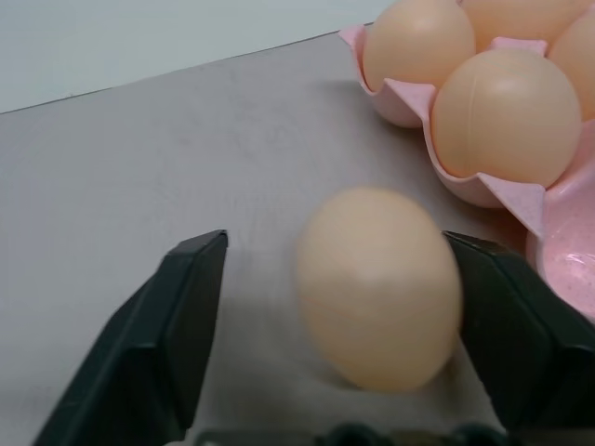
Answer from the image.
> What distance separates point (288, 92) from the camera, in mm?
About 166 mm.
> is point (295, 134) further away than 300 mm from cam
Reply YES or NO.
NO.
> Report the depth value at point (474, 360). In mm, please.
About 77 mm.
> How long would a straight line from point (455, 138) to point (317, 400) be, in mm?
About 78 mm.
> How far is point (288, 92) to point (295, 134), in mm?
About 28 mm.
> Going by depth from the camera, is point (584, 254) the nearer one relative to point (448, 349)? Reply YES or NO.
NO.
> how far away is point (474, 360) from point (584, 254)
In mm, please.
About 58 mm.
> Given 130 mm, is point (455, 138) nearer the camera than that? Reply YES or NO.
YES.
